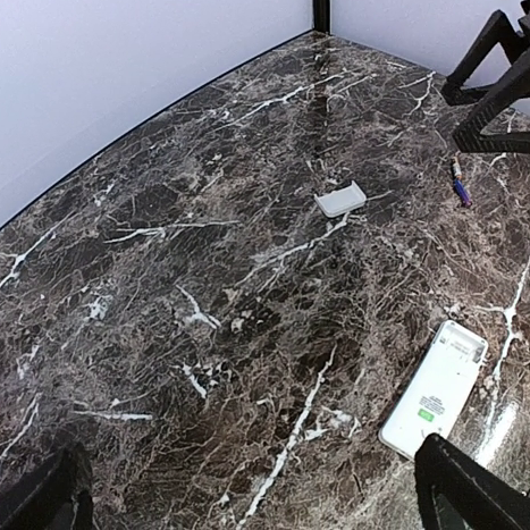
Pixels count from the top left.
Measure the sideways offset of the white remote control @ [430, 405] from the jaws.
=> 0.16m to the right
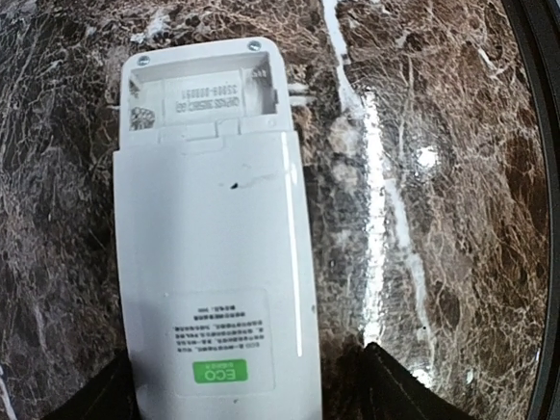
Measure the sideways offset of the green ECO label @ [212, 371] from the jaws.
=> 0.01m to the left
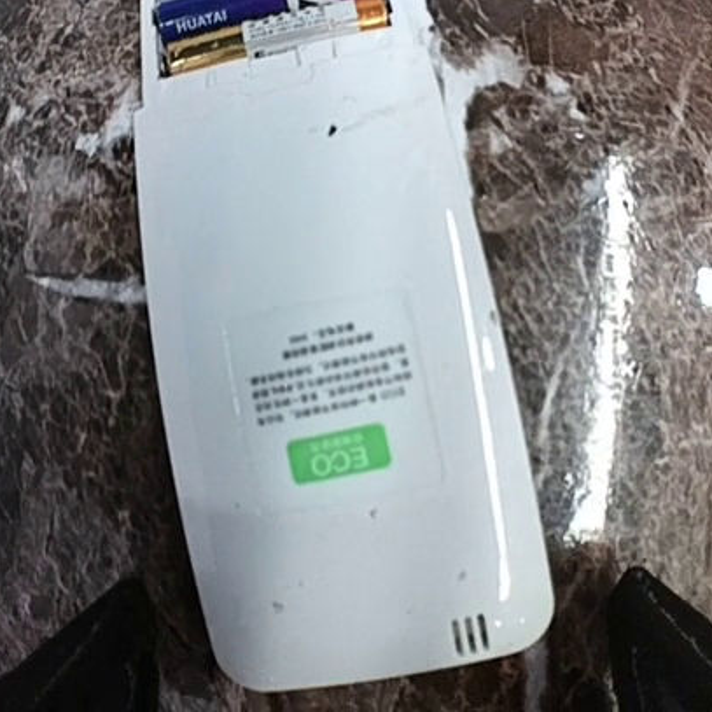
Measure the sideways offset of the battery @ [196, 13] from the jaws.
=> 0.04m to the left
